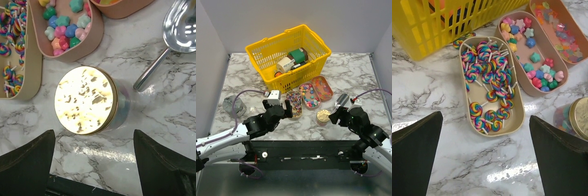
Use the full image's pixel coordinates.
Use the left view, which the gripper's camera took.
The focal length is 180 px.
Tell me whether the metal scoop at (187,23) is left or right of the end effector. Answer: Right
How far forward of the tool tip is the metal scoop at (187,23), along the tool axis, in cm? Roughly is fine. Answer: 13 cm
